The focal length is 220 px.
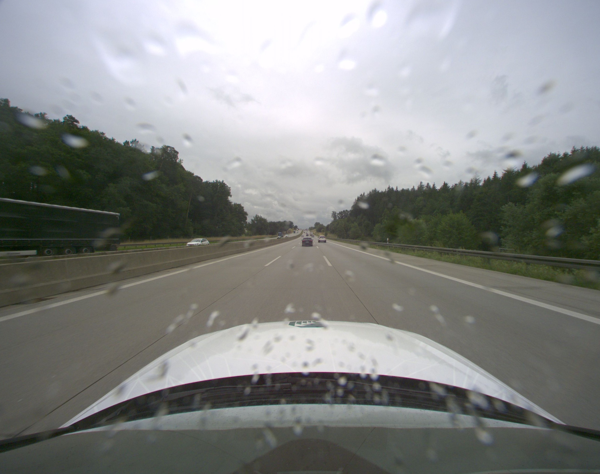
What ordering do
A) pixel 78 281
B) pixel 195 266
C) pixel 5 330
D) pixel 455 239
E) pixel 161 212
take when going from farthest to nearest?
pixel 161 212, pixel 455 239, pixel 195 266, pixel 78 281, pixel 5 330

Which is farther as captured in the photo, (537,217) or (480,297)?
(537,217)

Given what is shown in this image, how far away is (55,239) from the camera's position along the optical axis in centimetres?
1661

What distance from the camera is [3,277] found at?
5446 mm

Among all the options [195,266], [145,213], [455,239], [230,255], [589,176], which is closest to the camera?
[195,266]

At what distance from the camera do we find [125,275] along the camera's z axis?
895 centimetres

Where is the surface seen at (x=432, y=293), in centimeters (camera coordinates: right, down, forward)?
(341, 150, 596)

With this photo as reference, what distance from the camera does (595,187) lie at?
23.1 meters

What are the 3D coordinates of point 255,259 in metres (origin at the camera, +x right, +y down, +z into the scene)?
(-3.39, 1.64, 15.54)

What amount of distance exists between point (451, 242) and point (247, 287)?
41979 mm

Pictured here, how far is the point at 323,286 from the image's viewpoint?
6.93 meters

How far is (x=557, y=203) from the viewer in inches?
1021

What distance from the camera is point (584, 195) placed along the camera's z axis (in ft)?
78.4

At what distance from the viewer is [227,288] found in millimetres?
6774

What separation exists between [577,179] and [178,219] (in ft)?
300

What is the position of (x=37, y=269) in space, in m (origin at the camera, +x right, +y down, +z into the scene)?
(-7.28, 0.92, 6.12)

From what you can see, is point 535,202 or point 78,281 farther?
point 535,202

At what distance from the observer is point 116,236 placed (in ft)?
71.6

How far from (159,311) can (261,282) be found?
3.27 metres

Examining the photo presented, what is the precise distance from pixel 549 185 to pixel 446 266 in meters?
27.8

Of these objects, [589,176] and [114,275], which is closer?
[114,275]

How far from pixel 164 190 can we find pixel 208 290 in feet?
241

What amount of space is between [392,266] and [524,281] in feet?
16.4
